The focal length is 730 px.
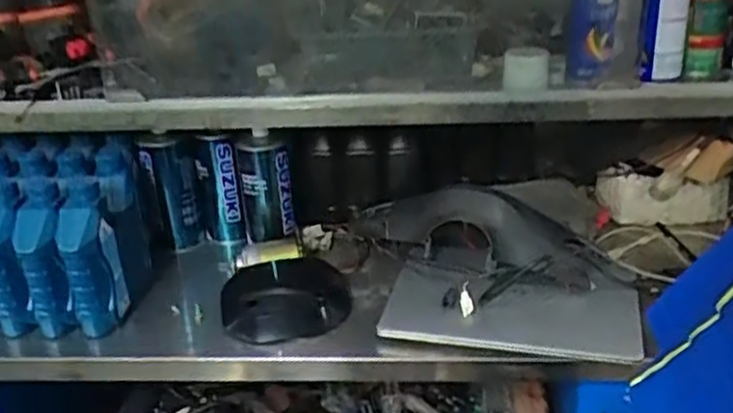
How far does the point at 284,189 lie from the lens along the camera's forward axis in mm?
1119

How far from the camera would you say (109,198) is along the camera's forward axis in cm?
99.1

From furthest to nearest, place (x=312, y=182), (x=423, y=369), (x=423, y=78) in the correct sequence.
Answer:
(x=312, y=182), (x=423, y=78), (x=423, y=369)

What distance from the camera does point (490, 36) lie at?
1097 millimetres

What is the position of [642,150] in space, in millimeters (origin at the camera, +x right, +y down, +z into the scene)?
(413, -84, 1097)

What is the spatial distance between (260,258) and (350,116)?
24.6 cm

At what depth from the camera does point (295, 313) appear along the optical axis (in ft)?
3.33

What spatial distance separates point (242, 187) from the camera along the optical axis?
3.716ft

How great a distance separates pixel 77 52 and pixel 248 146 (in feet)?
0.94

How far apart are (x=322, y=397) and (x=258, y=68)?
54.8cm

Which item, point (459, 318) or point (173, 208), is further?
point (173, 208)

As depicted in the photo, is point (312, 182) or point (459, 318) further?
point (312, 182)

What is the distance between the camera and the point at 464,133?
3.994ft

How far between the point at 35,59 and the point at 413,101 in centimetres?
56.9

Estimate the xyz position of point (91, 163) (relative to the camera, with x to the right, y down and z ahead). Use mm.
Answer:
(-393, -61, 1048)

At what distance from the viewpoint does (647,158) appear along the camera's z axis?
110.0 centimetres

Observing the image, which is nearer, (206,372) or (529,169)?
(206,372)

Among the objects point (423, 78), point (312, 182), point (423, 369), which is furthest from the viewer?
point (312, 182)

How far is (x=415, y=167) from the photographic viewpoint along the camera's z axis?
1.19 metres

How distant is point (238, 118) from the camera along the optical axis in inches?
40.61

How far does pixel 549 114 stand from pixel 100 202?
63.1 centimetres

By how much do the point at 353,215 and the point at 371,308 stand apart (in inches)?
8.54

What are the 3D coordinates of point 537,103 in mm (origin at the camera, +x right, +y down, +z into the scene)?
(236, -142, 1014)
